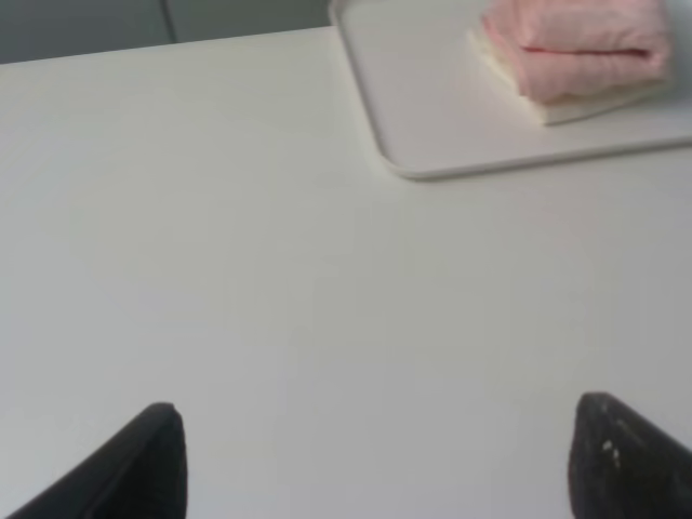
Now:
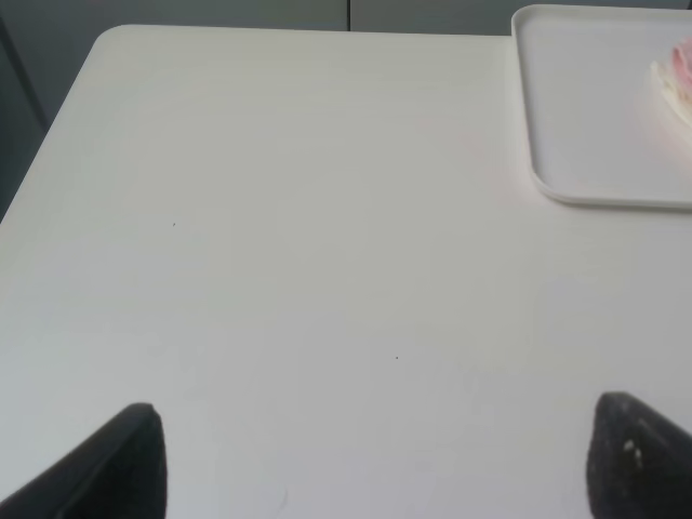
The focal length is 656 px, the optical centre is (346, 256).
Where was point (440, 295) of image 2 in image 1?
[314, 292]
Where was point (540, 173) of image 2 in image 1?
[387, 154]
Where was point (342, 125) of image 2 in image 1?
[183, 142]
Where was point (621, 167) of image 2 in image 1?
[458, 134]
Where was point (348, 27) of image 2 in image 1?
[172, 37]
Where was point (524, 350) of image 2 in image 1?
[404, 327]
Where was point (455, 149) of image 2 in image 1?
[302, 146]
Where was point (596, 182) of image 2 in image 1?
[438, 153]
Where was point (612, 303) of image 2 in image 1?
[474, 264]
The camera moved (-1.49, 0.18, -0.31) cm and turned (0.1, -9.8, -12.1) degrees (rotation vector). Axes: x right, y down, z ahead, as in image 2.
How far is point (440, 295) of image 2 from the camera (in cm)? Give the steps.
Same point in image 1: (314, 292)
Lens distortion: small
With the camera's turn undone = (314, 292) rotated by (-0.1, 9.8, 12.1) degrees = (419, 298)
Shift in x = 419 - 440 = -21 px
Pixels from centre = 419 - 346 = 73 px
Depth = (focal length × move right - pixels from centre × move ahead) / shift = (656 × (-1.49) - 73 × (-0.31)) / (-21) = (-977.44 - (-22.63)) / (-21) = -954.81 / (-21) = 45.5 cm
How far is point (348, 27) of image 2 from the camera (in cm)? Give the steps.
Same point in image 1: (172, 37)
Lens distortion: small
With the camera's turn undone = (172, 37) rotated by (-0.1, 9.8, 12.1) degrees = (335, 24)
Shift in x = 335 - 348 = -13 px
Pixels from centre = 335 - 346 = -11 px
Depth = (focal length × move right - pixels from centre × move ahead) / shift = (656 × (-1.49) - (-11) × (-0.31)) / (-13) = (-977.44 - 3.41) / (-13) = -980.85 / (-13) = 75.5 cm
